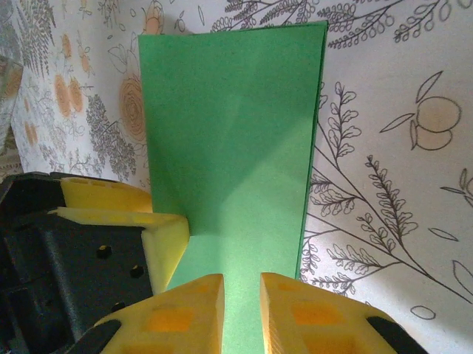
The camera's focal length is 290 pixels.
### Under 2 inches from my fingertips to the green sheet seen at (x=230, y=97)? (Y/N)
N

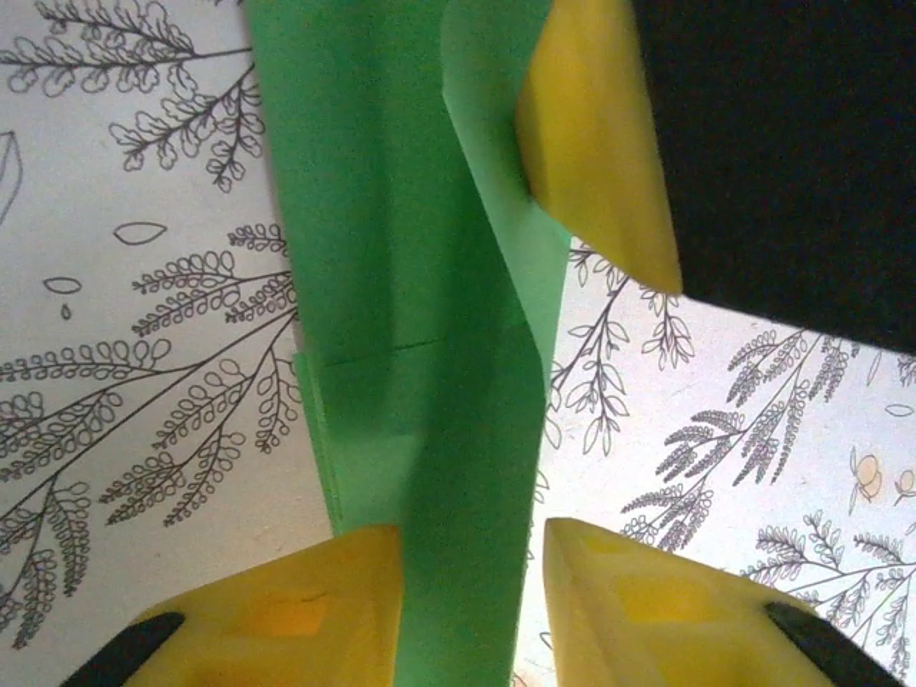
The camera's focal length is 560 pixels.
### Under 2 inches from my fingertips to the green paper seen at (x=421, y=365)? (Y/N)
Y

